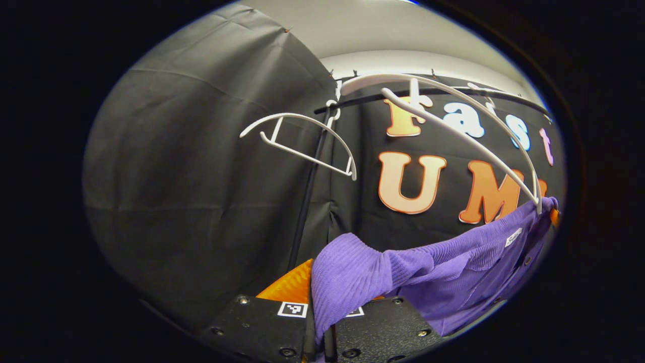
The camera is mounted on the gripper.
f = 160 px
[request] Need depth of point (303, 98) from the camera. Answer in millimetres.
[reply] 666 mm.
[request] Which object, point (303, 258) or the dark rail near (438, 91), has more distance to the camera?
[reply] Point (303, 258).
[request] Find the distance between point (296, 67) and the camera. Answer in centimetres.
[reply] 58.4 cm.
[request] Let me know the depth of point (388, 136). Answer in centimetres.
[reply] 70.2 cm.
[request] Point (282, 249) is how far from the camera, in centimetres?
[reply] 61.2 cm.
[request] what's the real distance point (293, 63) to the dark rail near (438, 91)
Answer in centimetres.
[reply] 70.0 cm.
